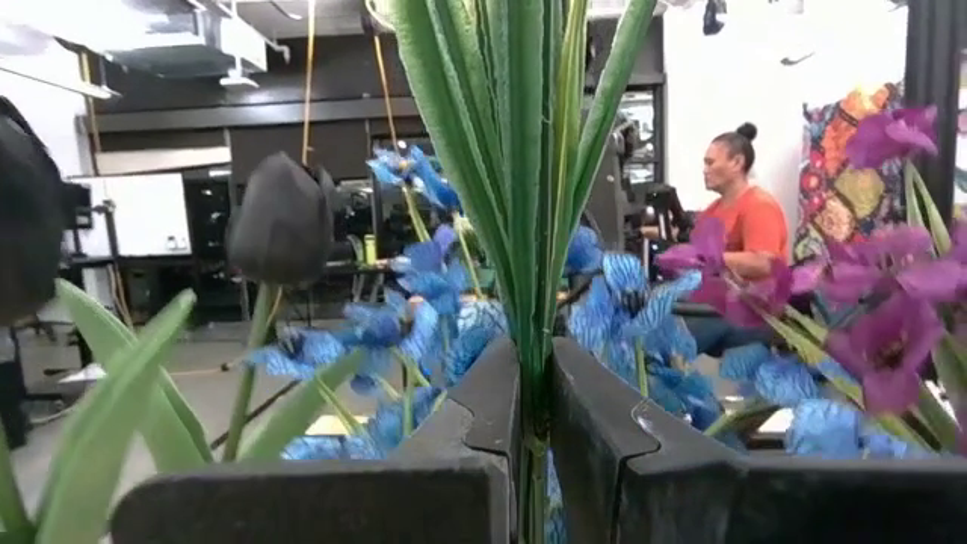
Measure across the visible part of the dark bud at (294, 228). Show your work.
True size ≈ 3.2 cm
Edges: (242, 205), (331, 245)
Apparent size = √((331 - 242)² + (245 - 205)²) = 98 px
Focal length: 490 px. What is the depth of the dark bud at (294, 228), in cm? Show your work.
Distance from the camera = focal length · true size / apparent size = 490 · 3.2 / 98 = 16.0 cm
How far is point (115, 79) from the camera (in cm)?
415.0
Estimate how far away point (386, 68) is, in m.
4.254
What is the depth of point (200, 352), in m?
4.240
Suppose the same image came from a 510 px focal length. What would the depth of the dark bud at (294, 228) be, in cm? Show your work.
Distance from the camera = focal length · true size / apparent size = 510 · 3.2 / 98 = 16.7 cm
